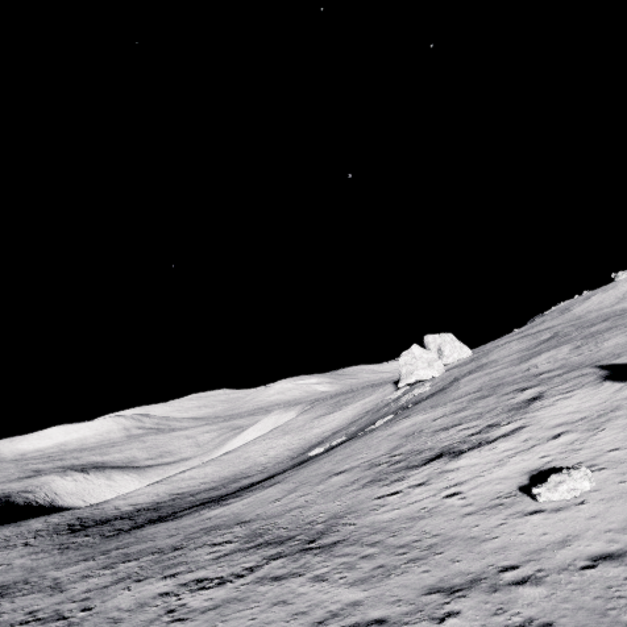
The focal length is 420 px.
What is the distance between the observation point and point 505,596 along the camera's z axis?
9.79 meters

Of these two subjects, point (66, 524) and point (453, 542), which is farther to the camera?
point (66, 524)

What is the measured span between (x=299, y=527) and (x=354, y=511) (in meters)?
2.90

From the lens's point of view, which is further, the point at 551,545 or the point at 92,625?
the point at 92,625

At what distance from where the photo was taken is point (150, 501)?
55.5m

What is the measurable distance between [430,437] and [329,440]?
1170 inches

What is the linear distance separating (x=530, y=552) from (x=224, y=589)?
11.2 meters

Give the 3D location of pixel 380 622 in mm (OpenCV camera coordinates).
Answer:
(1747, 8176, 10403)

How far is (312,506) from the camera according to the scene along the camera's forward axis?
21990 mm

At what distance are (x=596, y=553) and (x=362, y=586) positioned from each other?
21.3 ft

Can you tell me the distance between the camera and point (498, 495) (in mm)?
15151

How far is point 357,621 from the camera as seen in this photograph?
10.8 m

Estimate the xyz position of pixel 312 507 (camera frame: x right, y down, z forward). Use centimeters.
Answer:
(-3, 1058, 2177)

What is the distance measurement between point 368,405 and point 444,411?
3786 centimetres

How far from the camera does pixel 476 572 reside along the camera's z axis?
11143 mm

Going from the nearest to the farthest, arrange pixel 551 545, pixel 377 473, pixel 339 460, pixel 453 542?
pixel 551 545 → pixel 453 542 → pixel 377 473 → pixel 339 460

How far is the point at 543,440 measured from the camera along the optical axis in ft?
61.2

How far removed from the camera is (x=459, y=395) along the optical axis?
3456 cm

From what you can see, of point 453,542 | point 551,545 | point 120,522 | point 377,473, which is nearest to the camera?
point 551,545

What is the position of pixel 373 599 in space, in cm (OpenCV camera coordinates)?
(173, 835, 1150)

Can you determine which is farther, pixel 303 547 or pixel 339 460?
pixel 339 460

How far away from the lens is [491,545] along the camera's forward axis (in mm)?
12175

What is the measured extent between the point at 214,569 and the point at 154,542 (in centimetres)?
1209
